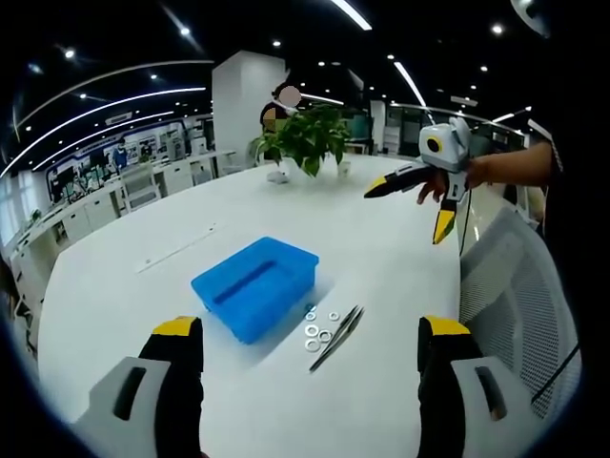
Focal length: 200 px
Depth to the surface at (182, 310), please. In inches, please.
10.3 in
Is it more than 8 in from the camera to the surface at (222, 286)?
yes
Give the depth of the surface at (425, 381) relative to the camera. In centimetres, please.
5.2 cm
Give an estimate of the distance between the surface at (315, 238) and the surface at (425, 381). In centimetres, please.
41.0 cm
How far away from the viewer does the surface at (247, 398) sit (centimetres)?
15.6 cm
